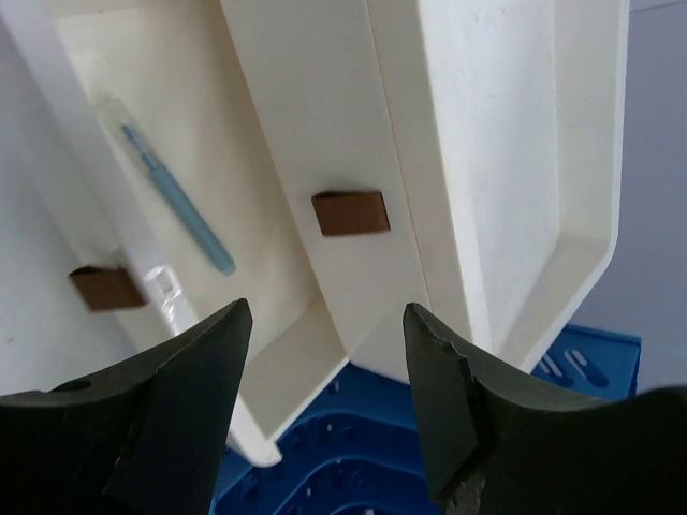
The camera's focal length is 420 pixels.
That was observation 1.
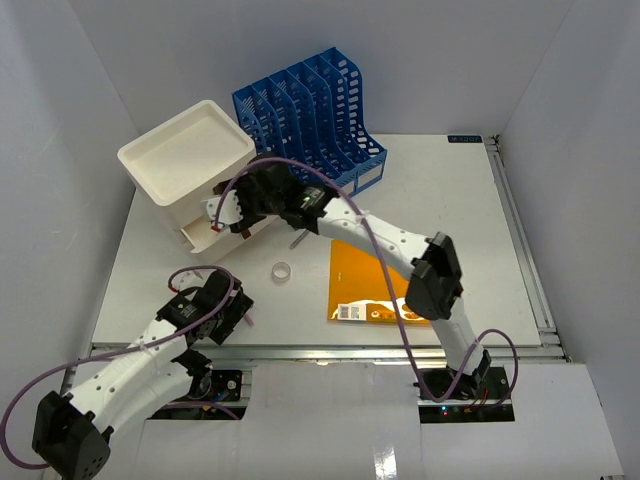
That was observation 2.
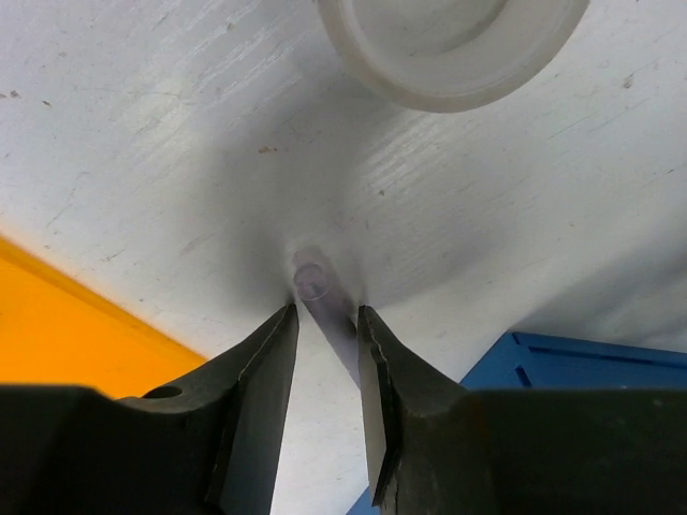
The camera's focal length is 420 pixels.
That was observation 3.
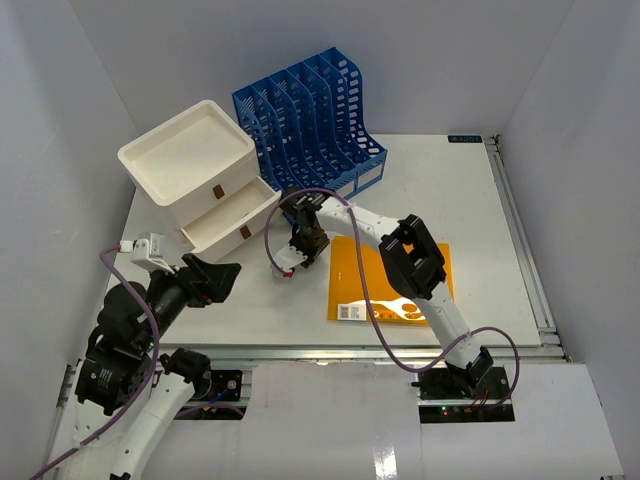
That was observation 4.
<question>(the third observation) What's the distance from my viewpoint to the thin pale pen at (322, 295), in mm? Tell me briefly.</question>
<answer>145 millimetres or so.</answer>
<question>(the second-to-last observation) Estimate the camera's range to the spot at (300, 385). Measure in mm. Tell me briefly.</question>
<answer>That's 181 millimetres.</answer>
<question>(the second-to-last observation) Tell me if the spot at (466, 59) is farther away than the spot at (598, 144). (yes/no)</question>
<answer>no</answer>
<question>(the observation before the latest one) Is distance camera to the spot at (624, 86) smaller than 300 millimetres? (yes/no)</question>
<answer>yes</answer>
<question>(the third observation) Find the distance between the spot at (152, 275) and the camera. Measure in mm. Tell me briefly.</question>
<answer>I'd estimate 129 millimetres.</answer>
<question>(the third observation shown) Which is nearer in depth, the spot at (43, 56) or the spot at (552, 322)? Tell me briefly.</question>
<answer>The spot at (43, 56) is nearer.</answer>
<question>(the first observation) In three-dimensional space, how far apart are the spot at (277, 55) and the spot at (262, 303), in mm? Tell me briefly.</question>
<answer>184 millimetres</answer>
